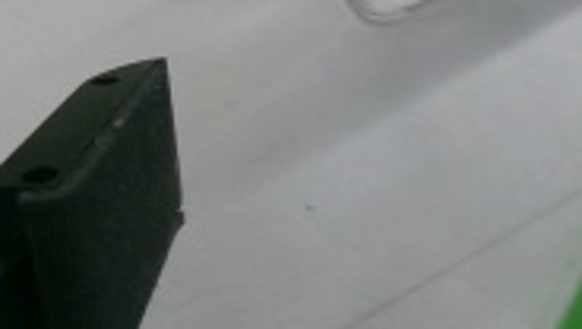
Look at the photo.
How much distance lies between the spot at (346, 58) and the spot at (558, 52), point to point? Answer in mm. 60 mm
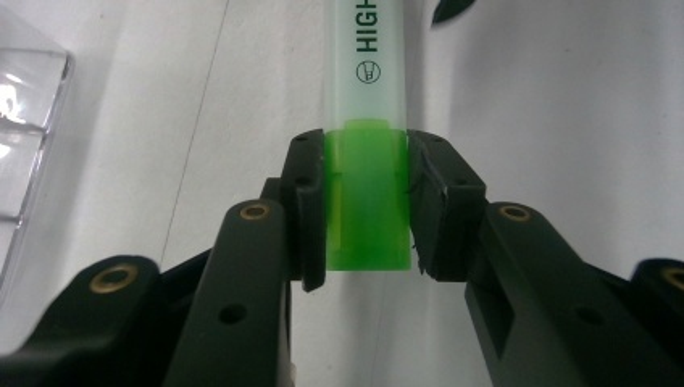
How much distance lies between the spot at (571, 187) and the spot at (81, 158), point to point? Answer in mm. 211 mm
